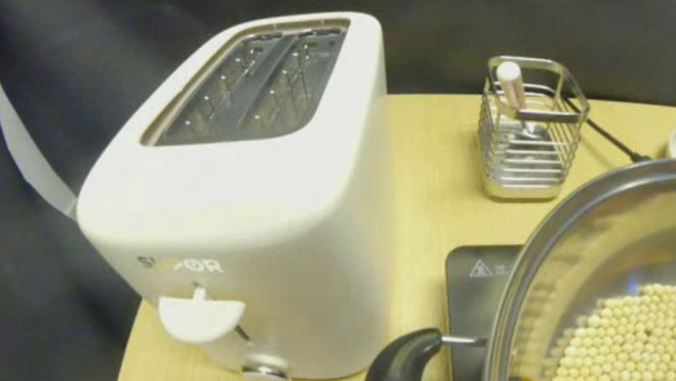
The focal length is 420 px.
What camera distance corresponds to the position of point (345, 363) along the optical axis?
0.773 feet

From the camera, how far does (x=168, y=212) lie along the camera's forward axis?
14.9 cm

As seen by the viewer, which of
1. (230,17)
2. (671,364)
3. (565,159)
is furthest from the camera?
(230,17)

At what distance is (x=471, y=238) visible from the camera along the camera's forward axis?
329 mm

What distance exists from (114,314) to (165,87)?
0.415 meters

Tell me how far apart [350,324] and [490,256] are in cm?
11.3

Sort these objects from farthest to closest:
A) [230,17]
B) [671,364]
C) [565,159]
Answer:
[230,17]
[565,159]
[671,364]

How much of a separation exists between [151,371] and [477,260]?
0.895 ft

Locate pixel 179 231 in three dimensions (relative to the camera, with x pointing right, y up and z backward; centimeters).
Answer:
(-6.1, -1.7, -14.8)

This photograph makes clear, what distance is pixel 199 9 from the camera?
0.445 m

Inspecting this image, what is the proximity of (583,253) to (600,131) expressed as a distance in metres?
0.287

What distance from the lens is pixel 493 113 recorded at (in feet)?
1.094

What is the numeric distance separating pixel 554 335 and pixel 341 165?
139 mm

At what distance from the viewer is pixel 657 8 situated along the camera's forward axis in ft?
1.108

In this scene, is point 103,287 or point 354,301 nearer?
point 354,301

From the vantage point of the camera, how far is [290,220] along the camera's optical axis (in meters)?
0.145

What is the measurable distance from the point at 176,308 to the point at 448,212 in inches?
10.07

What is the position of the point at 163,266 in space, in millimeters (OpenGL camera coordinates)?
(-77, -35, -164)

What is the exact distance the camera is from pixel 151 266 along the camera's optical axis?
165mm

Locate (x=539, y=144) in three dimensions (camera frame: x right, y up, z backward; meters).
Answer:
(0.173, 0.048, -0.324)

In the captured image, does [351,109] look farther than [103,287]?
No

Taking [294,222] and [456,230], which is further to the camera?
[456,230]

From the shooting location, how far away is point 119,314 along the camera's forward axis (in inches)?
19.32
